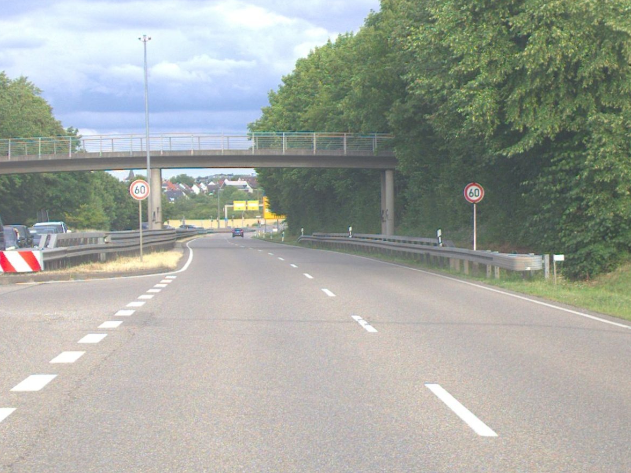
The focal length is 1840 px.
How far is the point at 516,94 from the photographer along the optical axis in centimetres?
4825

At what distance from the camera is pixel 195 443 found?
12382mm

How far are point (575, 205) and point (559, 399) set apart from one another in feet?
110

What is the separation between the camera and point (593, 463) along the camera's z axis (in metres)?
11.6

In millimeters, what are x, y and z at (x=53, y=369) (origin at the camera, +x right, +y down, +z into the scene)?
(-2620, 1324, 18339)

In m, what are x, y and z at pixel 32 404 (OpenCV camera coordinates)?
(-2.30, 1.36, 14.88)

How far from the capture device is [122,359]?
19805 mm

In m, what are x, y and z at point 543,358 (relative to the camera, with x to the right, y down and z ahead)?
(2.48, 1.32, 20.13)

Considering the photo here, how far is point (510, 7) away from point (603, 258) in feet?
22.8

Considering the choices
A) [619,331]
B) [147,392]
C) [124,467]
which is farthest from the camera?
[619,331]

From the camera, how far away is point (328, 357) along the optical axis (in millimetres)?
20135

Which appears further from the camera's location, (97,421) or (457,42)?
(457,42)

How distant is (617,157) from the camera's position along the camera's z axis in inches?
1816

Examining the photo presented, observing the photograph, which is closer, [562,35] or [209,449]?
[209,449]

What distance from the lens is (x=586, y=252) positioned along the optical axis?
1928 inches

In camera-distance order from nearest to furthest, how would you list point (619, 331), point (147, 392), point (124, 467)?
point (124, 467)
point (147, 392)
point (619, 331)

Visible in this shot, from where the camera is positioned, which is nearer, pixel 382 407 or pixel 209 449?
pixel 209 449

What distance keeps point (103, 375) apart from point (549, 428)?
5640 mm

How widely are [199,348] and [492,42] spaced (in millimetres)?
27518

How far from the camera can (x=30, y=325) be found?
2605cm

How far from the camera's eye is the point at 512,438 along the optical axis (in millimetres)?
12896

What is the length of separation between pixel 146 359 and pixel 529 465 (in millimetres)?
8944

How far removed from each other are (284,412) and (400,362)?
511 cm
